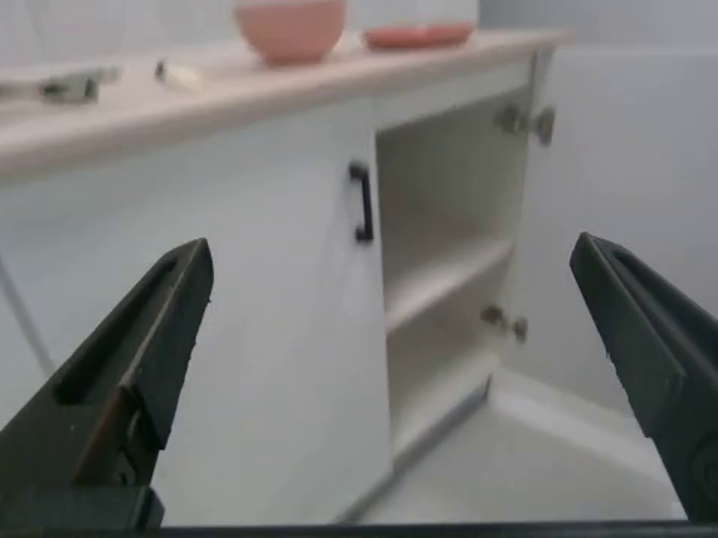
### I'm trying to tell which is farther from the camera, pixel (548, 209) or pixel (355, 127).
For pixel (548, 209) versus pixel (355, 127), the deeper object is pixel (548, 209).

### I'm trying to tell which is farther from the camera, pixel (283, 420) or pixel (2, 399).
For pixel (283, 420) versus pixel (2, 399), the deeper object is pixel (283, 420).

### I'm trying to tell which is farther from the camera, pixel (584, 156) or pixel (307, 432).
For pixel (584, 156) versus pixel (307, 432), the deeper object is pixel (584, 156).

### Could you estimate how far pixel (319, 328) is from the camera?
The estimated depth of pixel (319, 328) from the camera is 62.3 centimeters.

